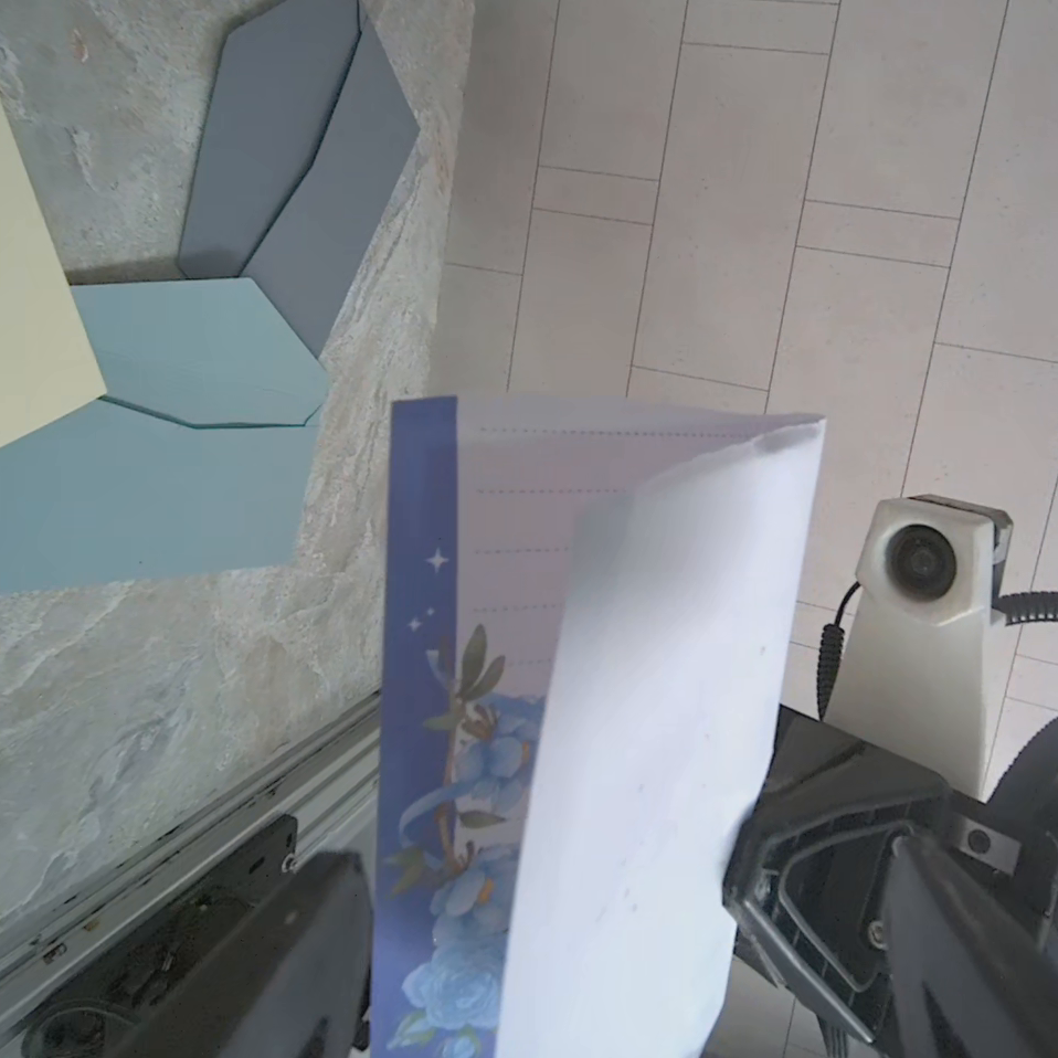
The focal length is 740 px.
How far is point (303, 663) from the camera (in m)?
0.571
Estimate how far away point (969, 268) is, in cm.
62.0
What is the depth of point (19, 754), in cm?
36.1
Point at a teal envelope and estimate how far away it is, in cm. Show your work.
Location: (157, 484)
Edge pixels: (127, 284), (141, 578)
Span in pixels = √((141 − 127)² + (578 − 284)²) = 294 px
Real span ≈ 15.0 cm
Distance = focal length × real span ÷ span in pixels = 740 × 15.0 ÷ 294 = 37.8 cm
